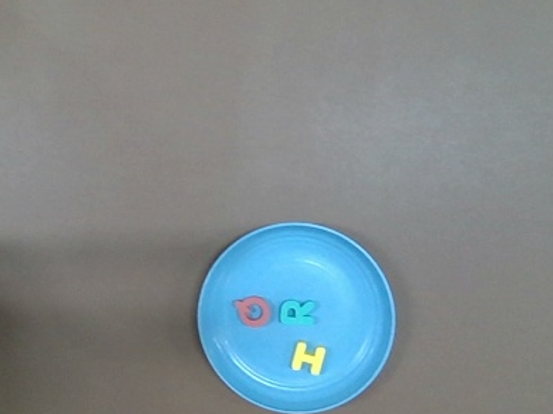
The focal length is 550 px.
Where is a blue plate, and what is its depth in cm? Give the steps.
Location: (296, 310)
Edges: (198, 318), (395, 318)
Apparent span = 395 − 198 = 197 px
Physical span ≈ 19.8 cm
Distance from the camera = focal length × physical span ÷ apparent span = 550 × 19.8 ÷ 197 = 55.3 cm
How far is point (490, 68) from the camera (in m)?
0.52
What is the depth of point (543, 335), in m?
0.54
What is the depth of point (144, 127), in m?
0.58
